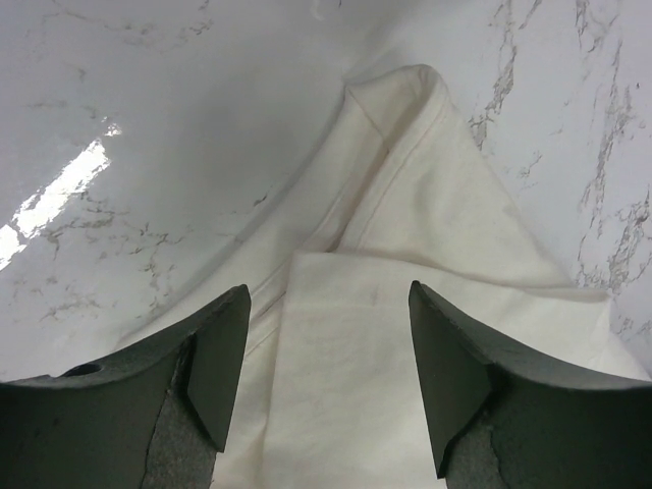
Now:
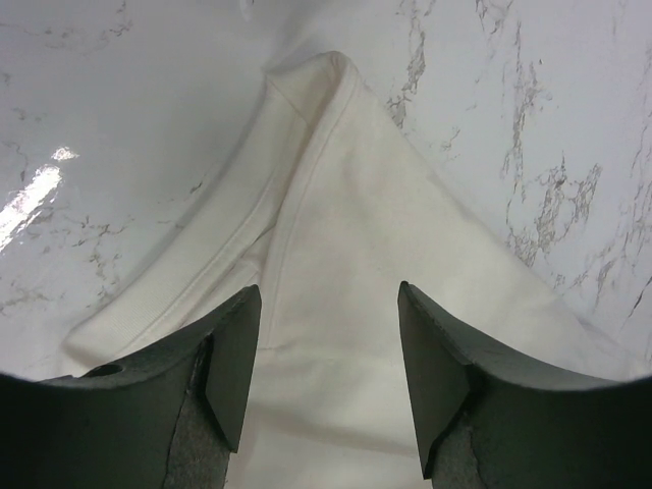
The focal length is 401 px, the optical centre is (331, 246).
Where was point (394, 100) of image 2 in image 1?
[476, 119]
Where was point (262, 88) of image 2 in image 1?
[339, 98]
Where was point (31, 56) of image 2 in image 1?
[108, 52]
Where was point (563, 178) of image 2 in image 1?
[646, 215]
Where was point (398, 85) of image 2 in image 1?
[482, 103]
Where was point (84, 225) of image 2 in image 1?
[142, 233]
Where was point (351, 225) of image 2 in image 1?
[418, 253]
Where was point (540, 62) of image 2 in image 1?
[637, 86]
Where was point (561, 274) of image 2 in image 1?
[629, 318]
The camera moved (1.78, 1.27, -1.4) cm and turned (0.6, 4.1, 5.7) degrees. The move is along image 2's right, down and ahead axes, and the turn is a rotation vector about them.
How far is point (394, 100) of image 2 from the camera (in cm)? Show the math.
Same point in image 1: (476, 119)
Lens distortion: small
Corrected for the turn = (476, 119) rotated by (-0.6, -4.1, -5.7) degrees = (431, 114)
Disparity in x = 431 - 394 = 37 px
Pixels from centre = 431 - 331 = 100 px
Depth = (focal length * move right - pixels from centre * move ahead) / disparity = (401 * 1.78 - 100 * (-1.4)) / 37 = (713.78 - (-140)) / 37 = 853.78 / 37 = 23.1 cm
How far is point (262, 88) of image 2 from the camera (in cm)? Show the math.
Same point in image 1: (339, 98)
Lens distortion: small
Corrected for the turn = (339, 98) rotated by (-0.6, -4.1, -5.7) degrees = (296, 104)
Disparity in x = 296 - 262 = 34 px
Pixels from centre = 296 - 331 = -35 px
Depth = (focal length * move right - pixels from centre * move ahead) / disparity = (401 * 1.78 - (-35) * (-1.4)) / 34 = (713.78 - 49) / 34 = 664.78 / 34 = 19.6 cm
